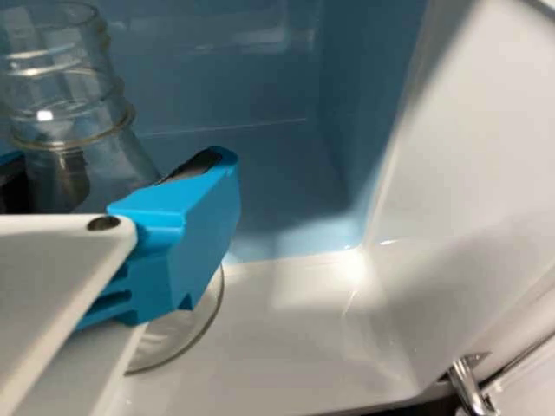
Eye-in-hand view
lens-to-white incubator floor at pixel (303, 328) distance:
19.6 centimetres
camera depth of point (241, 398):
17.7 centimetres
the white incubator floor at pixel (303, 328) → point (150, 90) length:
19.9 centimetres
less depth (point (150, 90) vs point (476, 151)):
Point (476, 151)
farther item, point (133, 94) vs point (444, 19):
Point (133, 94)
